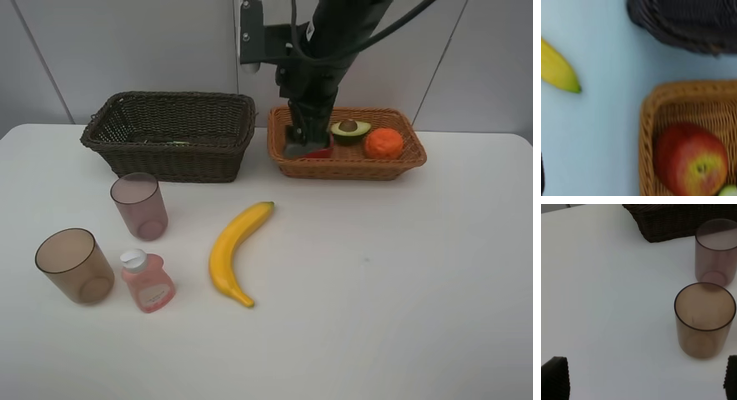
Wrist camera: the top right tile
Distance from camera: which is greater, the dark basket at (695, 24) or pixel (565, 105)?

The dark basket at (695, 24)

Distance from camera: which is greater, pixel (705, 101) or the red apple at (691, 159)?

Pixel (705, 101)

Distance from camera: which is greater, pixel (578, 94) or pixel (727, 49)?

Pixel (578, 94)

